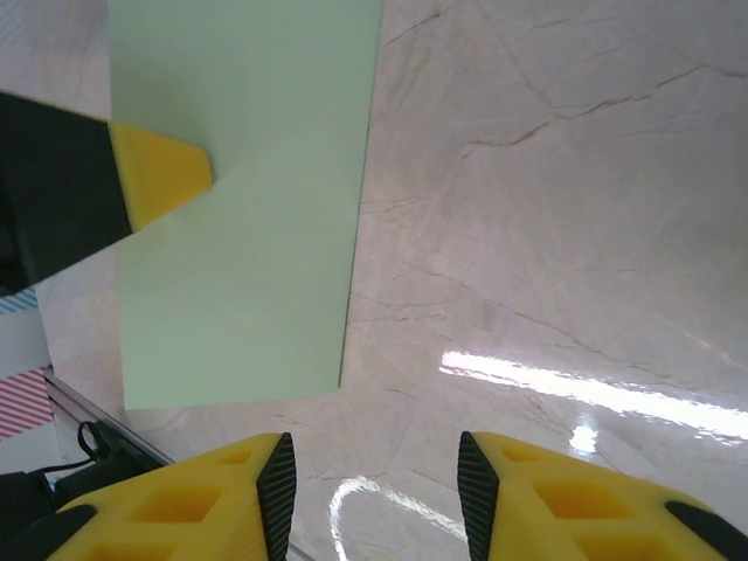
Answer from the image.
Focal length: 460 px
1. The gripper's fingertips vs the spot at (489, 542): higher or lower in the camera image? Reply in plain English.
In the camera image, the gripper's fingertips appear higher than the spot at (489, 542).
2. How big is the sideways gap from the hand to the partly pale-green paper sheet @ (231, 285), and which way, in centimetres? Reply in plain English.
Laterally, the partly pale-green paper sheet @ (231, 285) lies away from the gripper tips by 6.0 centimetres left.
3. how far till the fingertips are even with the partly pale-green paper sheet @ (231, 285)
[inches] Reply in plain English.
Looking down the gripper's axis, the fingertips are behind the partly pale-green paper sheet @ (231, 285) by 4.2 inches.
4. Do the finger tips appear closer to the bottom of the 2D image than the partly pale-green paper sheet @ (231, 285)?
Yes.
